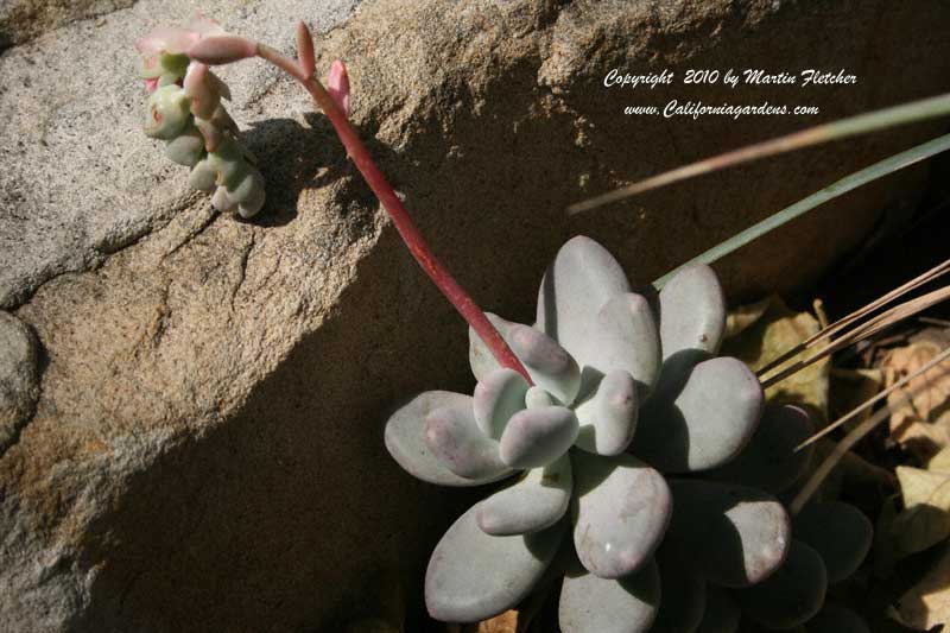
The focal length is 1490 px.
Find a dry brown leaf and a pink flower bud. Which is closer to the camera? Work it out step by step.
Dry brown leaf: at (774, 345), depth ≈ 56.2 cm
Pink flower bud: at (222, 50), depth ≈ 40.3 cm
Comparison: 40.3 < 56.2
Closer: pink flower bud
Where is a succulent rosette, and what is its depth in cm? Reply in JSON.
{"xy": [627, 468], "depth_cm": 42.6}
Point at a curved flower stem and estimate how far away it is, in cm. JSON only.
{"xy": [399, 213], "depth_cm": 42.1}
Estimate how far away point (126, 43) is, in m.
0.49
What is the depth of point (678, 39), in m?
0.48
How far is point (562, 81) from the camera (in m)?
0.47
